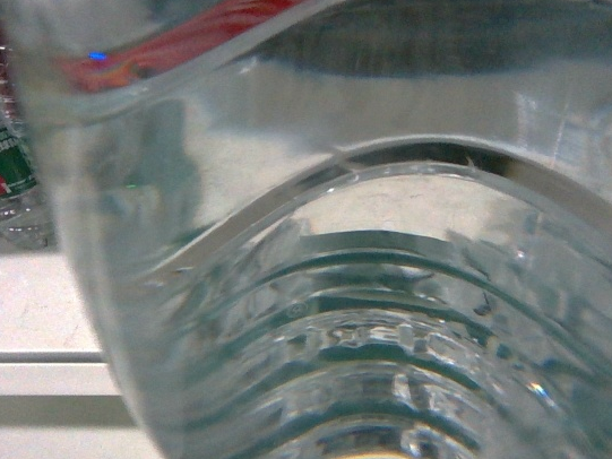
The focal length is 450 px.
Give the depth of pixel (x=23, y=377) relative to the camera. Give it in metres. 0.330 metres.
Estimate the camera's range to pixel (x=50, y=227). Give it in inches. 16.2 inches.
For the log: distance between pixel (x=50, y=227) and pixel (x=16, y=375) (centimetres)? 13.5 centimetres.
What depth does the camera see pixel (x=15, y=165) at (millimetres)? 370 millimetres.
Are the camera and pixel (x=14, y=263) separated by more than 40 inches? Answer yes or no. No.
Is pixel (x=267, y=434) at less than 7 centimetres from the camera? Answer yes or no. No.
